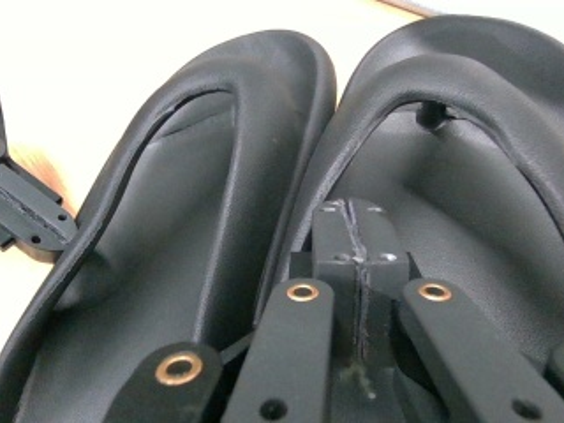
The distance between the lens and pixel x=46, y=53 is 12.7 inches.
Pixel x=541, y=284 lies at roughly 4.1 inches from the camera.
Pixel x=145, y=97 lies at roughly 10.0 inches from the camera.
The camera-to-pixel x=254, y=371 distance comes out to 2.1 inches.
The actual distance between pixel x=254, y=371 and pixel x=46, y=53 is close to 14.1 inches.
